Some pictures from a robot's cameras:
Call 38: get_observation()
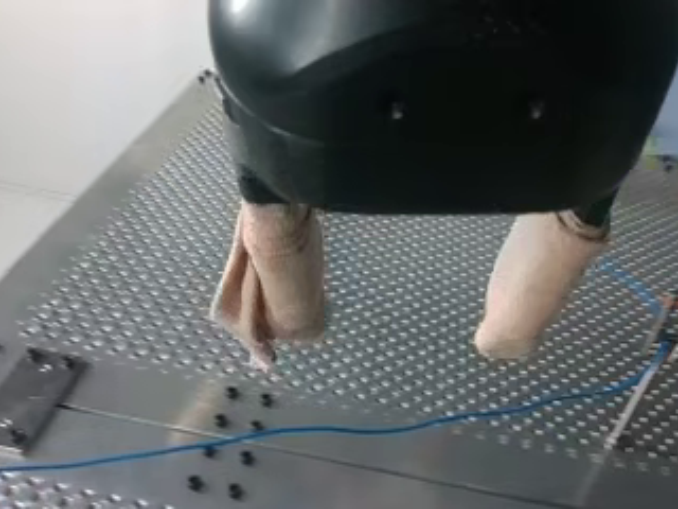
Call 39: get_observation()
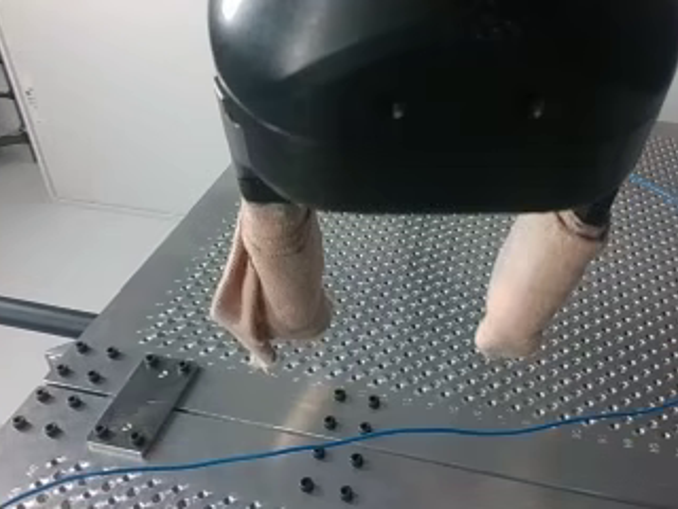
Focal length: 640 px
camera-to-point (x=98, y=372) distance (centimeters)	57.2
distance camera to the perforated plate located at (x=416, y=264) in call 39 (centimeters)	70.6
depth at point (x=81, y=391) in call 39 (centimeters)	55.6
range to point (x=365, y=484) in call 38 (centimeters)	49.2
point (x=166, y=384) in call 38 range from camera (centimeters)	55.5
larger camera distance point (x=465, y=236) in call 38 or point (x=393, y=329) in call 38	point (x=465, y=236) in call 38
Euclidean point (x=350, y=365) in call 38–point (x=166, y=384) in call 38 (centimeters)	16.3
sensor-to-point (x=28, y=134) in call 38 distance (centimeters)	188.3
